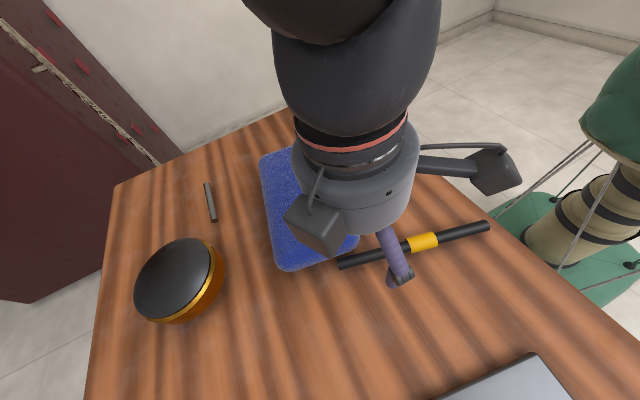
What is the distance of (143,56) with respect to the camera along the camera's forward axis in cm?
135.9

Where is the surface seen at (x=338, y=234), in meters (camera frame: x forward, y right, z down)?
(0.141, 0.012, 0.022)

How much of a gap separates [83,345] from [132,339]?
1.35 meters

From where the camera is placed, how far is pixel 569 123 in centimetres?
138.9

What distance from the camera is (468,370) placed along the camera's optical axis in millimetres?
257

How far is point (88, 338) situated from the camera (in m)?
1.18

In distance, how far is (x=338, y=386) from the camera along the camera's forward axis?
27.1cm

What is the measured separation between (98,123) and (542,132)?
93.29 inches

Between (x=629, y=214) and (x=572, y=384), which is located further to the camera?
(x=629, y=214)

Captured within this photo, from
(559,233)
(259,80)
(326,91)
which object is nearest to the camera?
(326,91)

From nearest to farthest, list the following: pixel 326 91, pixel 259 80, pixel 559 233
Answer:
1. pixel 326 91
2. pixel 559 233
3. pixel 259 80

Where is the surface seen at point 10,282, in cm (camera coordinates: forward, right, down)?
(119.6, -164.3, 43.8)

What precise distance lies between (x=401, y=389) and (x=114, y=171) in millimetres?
1350

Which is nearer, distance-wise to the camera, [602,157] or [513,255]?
[513,255]

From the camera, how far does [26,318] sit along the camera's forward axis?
1.32 meters

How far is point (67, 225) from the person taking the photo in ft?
3.67

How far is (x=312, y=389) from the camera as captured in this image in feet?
0.90

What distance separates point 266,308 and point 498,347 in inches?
11.75

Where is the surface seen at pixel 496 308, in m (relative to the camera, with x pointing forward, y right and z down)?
(0.285, 0.223, 0.137)

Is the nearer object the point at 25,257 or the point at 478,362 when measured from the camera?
the point at 478,362

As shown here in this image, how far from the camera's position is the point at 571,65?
1.68m

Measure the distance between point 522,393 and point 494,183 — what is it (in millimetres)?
243

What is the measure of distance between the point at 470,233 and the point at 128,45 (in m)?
1.89
